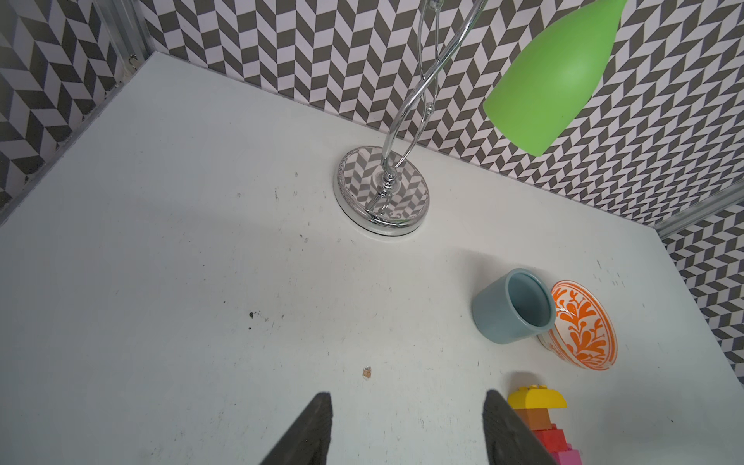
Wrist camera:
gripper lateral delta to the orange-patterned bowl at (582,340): 10.8 inches right.
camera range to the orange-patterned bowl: 15.1 inches.
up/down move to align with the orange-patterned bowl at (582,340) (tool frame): 7.7 inches down.
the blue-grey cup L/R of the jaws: Right.
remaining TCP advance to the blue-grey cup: 7.3 inches.
